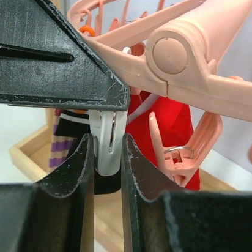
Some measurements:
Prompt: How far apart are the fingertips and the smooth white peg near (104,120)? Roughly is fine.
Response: Approx. 3 cm.

